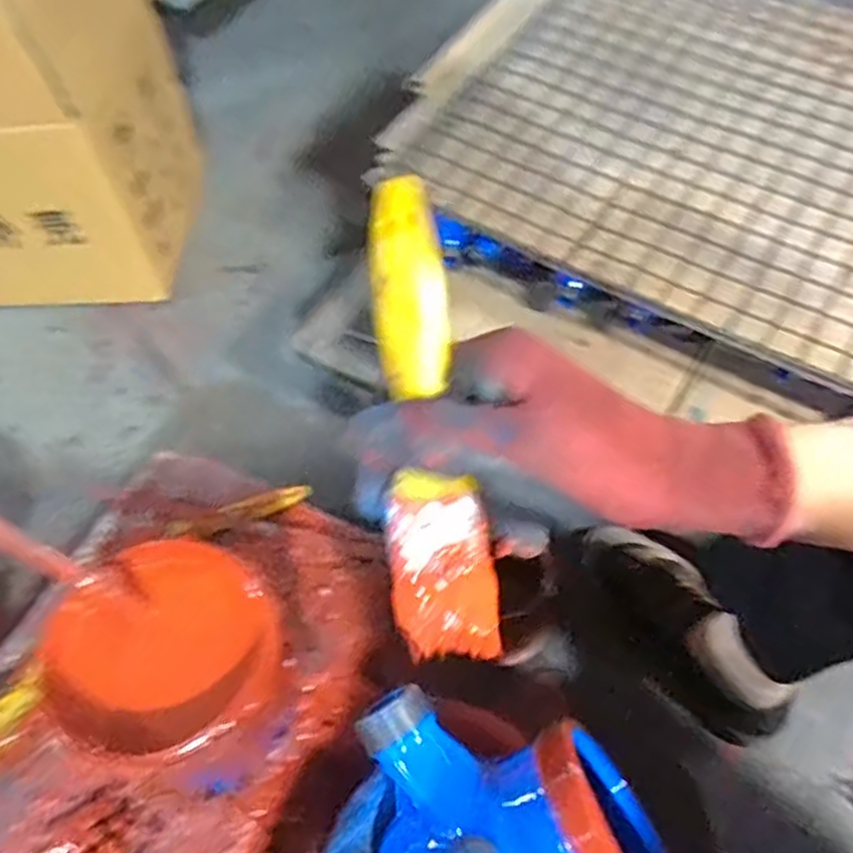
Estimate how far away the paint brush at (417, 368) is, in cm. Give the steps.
Opposite edges: (404, 175), (450, 656)
Real size across the line of sight: about 17.7 cm
Apparent size = sqrt((450 - 404)^2 + (656 - 175)^2) = 483 px
Focal length: about 750 px
Depth = focal length * real size / apparent size = 750 * 17.7 / 483 = 27.5 cm
